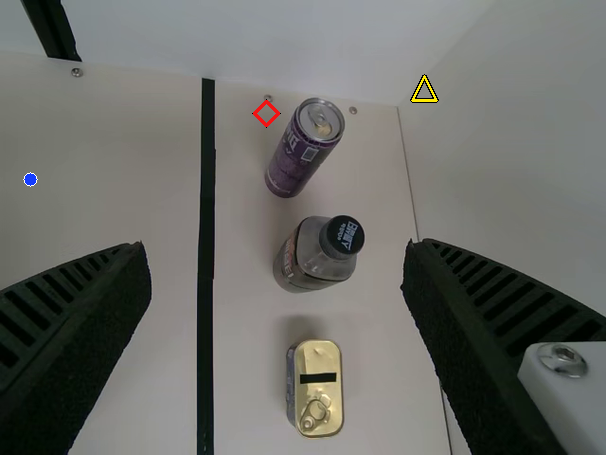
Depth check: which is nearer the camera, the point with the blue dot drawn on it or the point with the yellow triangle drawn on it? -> The point with the blue dot drawn on it.
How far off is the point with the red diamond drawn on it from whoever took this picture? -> About 553 millimeters from the camera.
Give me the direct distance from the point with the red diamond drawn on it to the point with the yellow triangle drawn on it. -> About 246 millimeters.
